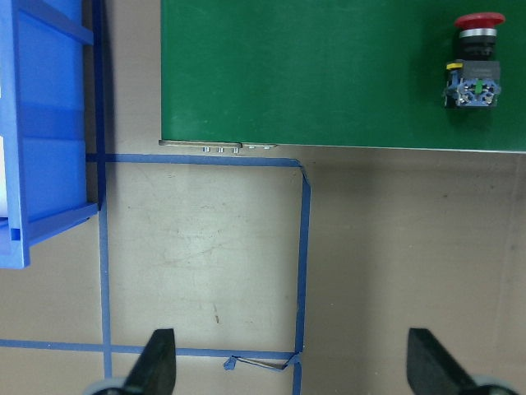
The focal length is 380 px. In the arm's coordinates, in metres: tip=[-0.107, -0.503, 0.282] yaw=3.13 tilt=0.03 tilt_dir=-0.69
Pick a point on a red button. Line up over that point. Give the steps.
Red button: at (481, 20)
Where the gripper would land: (282, 223)
Offset right in the image ~ 0.169 m
Offset up in the image ~ 0.188 m
Image right, in the arm's axes = (cos(yaw), sin(yaw)) = (cos(3.13), sin(3.13)) = (-1.000, 0.012)
Image up, in the arm's axes = (-sin(yaw), cos(yaw)) = (-0.012, -1.000)
Move = offset right * image right + offset up * image up = 0.169 * (-1.000, 0.012) + 0.188 * (-0.012, -1.000) = (-0.171, -0.186) m
New position = tip + move = (-0.107, -0.503) + (-0.171, -0.186) = (-0.278, -0.689) m
Length of the move = sqrt((-0.171)**2 + (-0.186)**2) = 0.253 m
Already lined up (within 0.02 m)? 0.253 >= 0.02, so no
